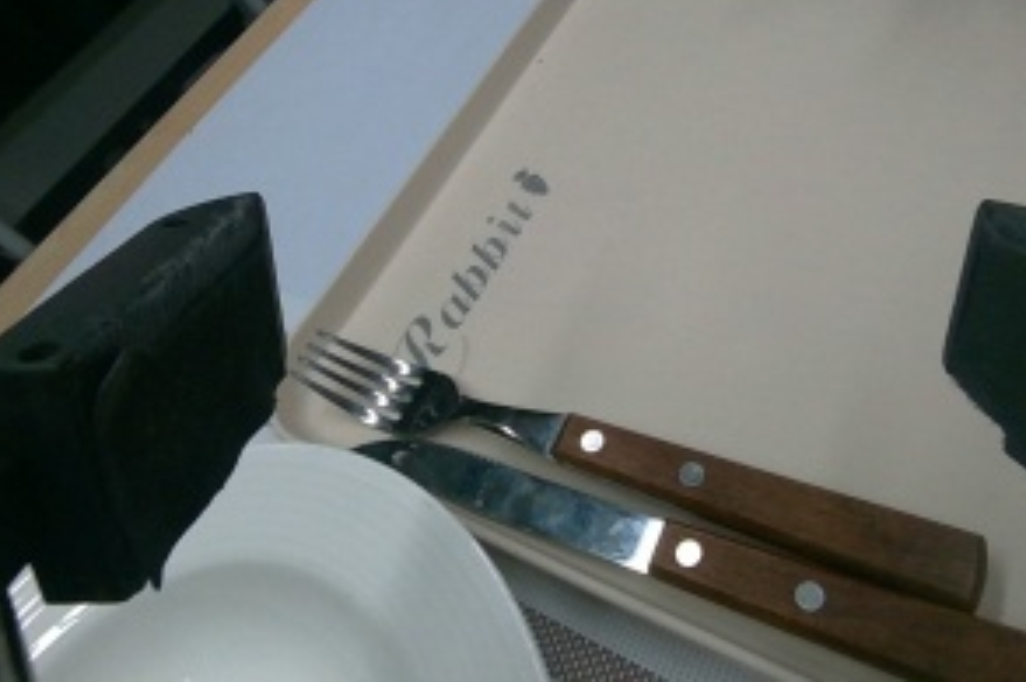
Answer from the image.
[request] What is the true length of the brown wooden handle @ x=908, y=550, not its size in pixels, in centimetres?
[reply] 9.7 centimetres
